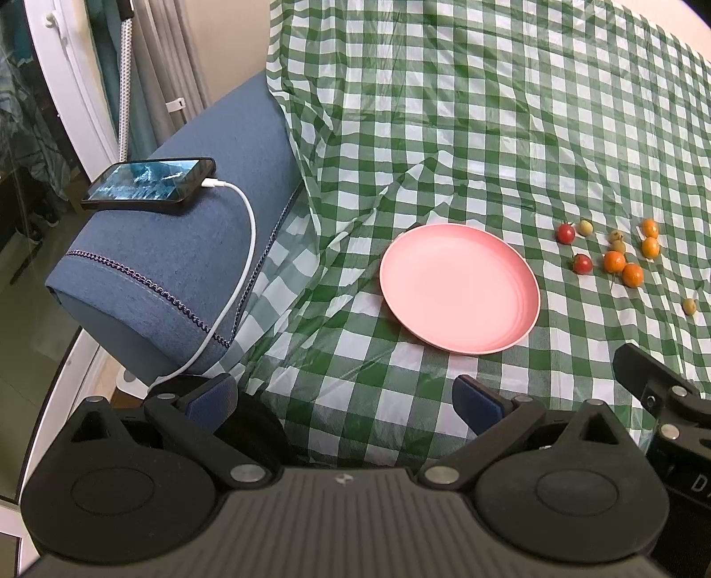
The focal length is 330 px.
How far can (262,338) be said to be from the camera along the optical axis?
13.09 inches

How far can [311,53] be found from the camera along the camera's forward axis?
0.505 metres

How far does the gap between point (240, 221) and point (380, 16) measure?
546 mm

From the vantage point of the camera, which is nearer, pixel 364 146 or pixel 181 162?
pixel 181 162

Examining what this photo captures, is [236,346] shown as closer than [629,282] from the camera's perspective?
Yes

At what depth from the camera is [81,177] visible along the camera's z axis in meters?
0.759

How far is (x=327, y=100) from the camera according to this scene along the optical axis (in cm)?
52.7

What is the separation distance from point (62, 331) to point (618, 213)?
4.894 ft

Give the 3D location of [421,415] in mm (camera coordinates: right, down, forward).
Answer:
(75, 118, 308)

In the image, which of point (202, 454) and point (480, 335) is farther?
point (480, 335)

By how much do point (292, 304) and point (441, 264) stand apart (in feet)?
0.647

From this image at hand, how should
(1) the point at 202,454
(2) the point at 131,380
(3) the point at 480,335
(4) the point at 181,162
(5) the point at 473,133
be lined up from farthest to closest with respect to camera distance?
(2) the point at 131,380 > (5) the point at 473,133 > (3) the point at 480,335 > (4) the point at 181,162 > (1) the point at 202,454

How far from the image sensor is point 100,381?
2.691ft

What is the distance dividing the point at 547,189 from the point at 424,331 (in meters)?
0.409

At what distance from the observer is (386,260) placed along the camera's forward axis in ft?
1.297

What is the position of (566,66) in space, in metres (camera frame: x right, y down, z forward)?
(0.463, -0.481, 0.447)

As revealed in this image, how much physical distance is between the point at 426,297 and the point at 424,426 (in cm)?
15.3

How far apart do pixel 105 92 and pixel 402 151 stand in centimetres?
80.0

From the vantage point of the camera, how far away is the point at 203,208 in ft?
0.954

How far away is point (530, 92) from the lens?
493 millimetres

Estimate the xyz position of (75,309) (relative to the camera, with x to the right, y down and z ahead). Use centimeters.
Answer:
(-25.7, 1.2, 23.5)

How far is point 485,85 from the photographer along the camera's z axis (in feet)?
1.661

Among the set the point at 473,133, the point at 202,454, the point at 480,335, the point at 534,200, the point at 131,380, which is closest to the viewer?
the point at 202,454
